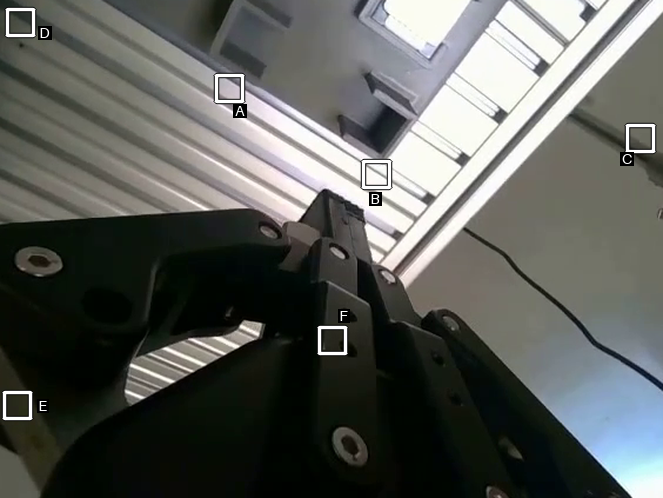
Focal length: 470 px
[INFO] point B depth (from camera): 35.4 cm
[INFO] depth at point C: 123.8 cm
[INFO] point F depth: 8.2 cm
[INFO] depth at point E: 6.5 cm
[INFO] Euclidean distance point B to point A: 12.4 cm
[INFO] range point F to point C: 145.1 cm
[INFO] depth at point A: 31.4 cm
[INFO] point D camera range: 28.5 cm
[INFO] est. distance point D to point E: 31.6 cm
